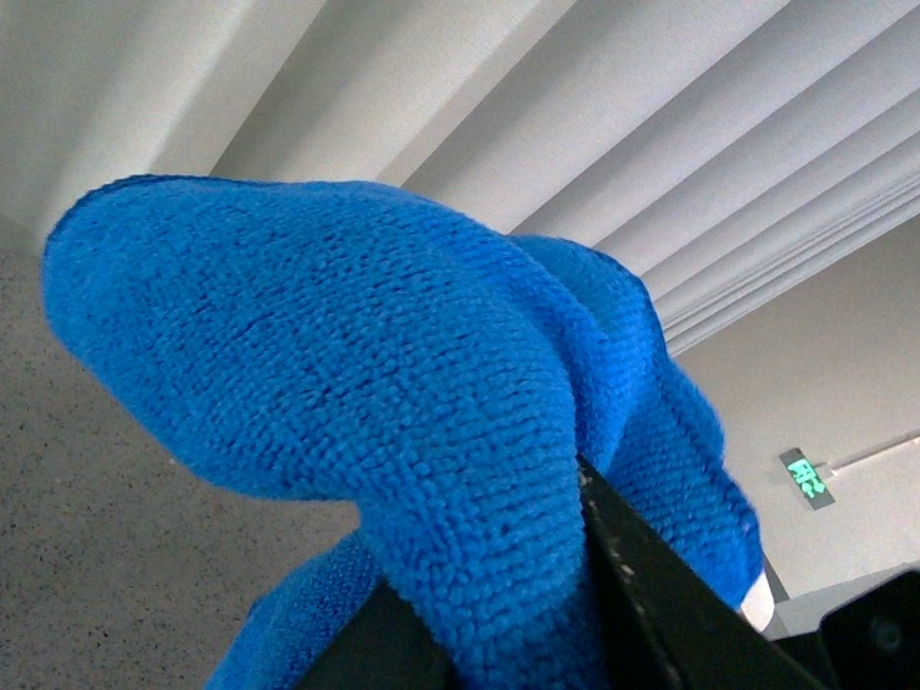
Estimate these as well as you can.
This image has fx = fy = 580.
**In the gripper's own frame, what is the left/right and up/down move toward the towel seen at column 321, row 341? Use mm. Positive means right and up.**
-27, 32

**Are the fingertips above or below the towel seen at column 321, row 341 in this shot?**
below

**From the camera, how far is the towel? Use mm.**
77

